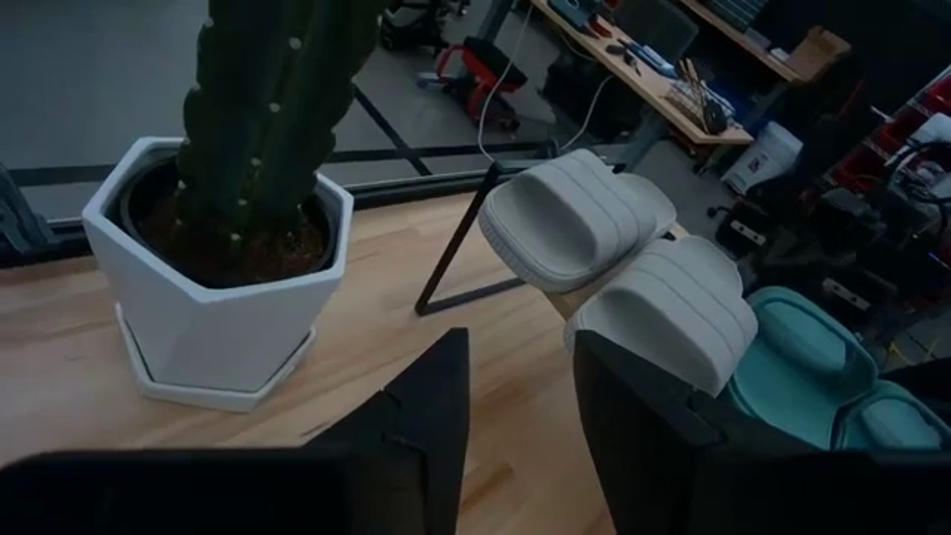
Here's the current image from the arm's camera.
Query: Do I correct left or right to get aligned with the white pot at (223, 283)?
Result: left
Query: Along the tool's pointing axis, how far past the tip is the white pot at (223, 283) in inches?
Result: 6
